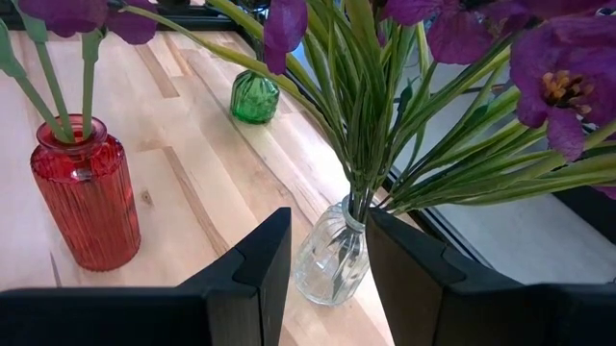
The Euclidean distance from the gripper fingertips to the red vase at (80,168) is eighteen centimetres.
The horizontal offset in the image from the tool tip to the green vase at (255,95) is eight centimetres to the left.
Horizontally, the green stem at (41,47) is offset from the gripper to the left.
